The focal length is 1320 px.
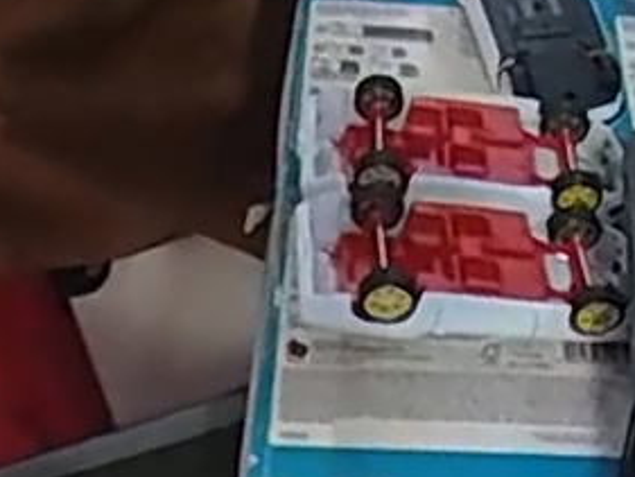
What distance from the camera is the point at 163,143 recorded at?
86.5 centimetres

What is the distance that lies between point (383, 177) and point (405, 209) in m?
0.015

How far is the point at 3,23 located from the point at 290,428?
0.452 meters

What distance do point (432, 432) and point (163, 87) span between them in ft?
1.520

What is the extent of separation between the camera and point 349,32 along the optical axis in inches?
23.71

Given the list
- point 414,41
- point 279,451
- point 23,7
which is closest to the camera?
point 279,451

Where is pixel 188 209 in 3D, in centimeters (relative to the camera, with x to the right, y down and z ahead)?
(-8.4, -2.0, 88.6)

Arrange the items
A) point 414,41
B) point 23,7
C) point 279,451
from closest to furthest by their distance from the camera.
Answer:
point 279,451
point 414,41
point 23,7

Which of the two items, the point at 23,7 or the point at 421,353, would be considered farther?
the point at 23,7

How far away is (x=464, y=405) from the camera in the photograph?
470 millimetres

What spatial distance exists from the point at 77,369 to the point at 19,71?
1.440 ft

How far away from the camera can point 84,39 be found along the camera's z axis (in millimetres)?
855

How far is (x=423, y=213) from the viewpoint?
48.8cm

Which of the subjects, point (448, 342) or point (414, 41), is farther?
point (414, 41)

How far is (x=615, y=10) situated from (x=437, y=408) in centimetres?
24.9

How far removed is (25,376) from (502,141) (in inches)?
27.75

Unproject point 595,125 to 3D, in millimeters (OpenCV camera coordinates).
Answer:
(115, -47, 538)

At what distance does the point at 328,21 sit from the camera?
60.8 cm

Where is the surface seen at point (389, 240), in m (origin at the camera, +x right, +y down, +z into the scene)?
(0.027, 0.001, 0.489)

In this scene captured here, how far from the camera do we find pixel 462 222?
484mm

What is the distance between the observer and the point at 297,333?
48.6 cm

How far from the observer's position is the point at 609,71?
560mm
